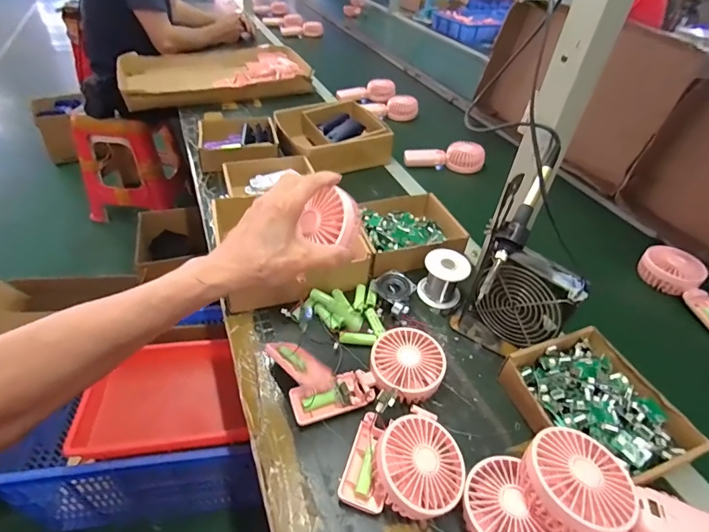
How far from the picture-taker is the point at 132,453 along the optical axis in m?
0.775

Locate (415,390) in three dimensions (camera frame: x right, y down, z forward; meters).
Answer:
(0.068, 0.140, 0.452)

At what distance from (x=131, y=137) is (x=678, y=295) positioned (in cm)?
168.7

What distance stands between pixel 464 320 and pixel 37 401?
0.478 m

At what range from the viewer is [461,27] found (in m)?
1.680

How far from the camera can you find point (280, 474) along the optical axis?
0.414 m

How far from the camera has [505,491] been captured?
373mm

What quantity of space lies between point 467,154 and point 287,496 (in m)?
0.765

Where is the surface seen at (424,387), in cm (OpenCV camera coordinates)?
(7.9, 13.7, 45.6)

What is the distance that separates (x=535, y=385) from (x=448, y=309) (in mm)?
165

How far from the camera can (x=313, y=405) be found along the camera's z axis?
0.462 metres

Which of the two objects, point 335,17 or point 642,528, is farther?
point 335,17

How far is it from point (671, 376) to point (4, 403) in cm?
88.1

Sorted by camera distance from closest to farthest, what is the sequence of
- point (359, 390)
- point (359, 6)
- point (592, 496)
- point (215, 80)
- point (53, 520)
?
point (592, 496), point (359, 390), point (53, 520), point (215, 80), point (359, 6)

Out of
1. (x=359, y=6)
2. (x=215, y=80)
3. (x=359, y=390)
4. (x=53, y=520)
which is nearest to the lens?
(x=359, y=390)

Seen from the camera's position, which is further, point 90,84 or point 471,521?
point 90,84

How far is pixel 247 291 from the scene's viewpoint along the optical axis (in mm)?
567

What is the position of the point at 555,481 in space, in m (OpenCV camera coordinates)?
(0.167, 0.180, 0.337)

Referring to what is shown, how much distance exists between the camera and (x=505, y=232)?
0.449 metres

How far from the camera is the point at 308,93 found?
1164 millimetres

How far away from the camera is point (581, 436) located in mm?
376

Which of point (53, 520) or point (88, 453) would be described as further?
point (53, 520)

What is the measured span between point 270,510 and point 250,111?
39.43 inches
